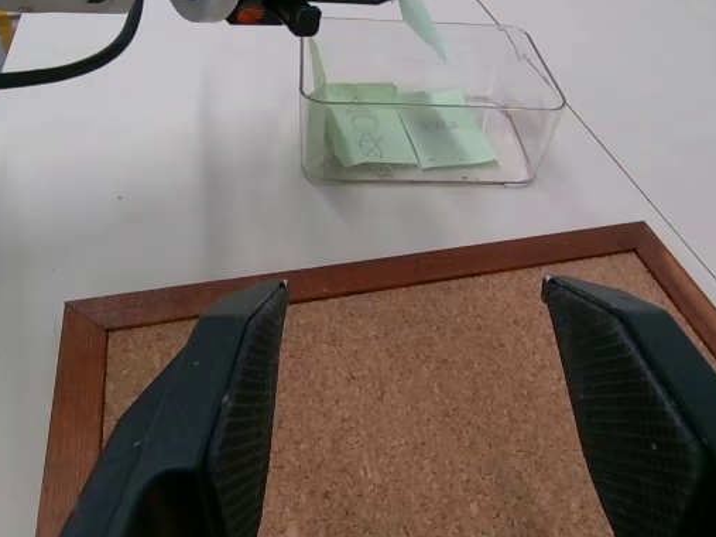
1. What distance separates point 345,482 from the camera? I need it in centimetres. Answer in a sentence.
The distance between the lens and point 345,482 is 20.3 centimeters.
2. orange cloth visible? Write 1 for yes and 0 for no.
0
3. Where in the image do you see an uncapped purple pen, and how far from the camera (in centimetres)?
I'd need a view that shows the uncapped purple pen, and this one doesn't.
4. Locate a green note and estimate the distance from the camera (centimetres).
421,26, 31.8 centimeters
